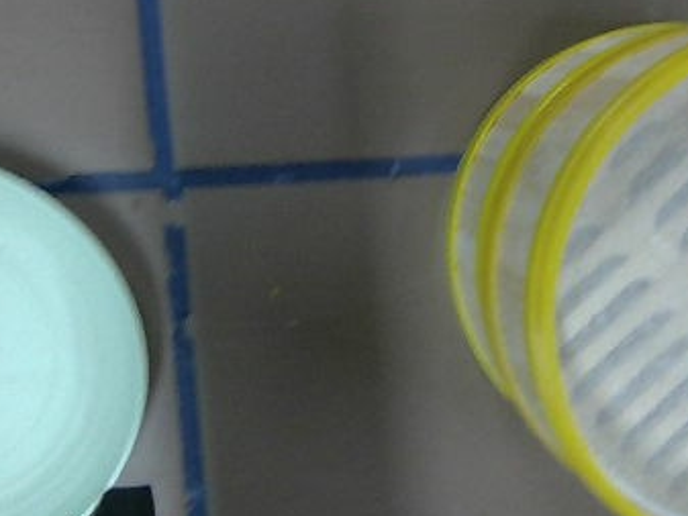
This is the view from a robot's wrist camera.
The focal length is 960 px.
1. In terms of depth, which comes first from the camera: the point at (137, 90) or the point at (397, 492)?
point at (137, 90)
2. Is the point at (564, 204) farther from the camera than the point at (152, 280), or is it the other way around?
point at (152, 280)
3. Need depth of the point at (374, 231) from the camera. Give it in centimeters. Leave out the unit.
46.3
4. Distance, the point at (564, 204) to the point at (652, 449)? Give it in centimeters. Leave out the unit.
11.6
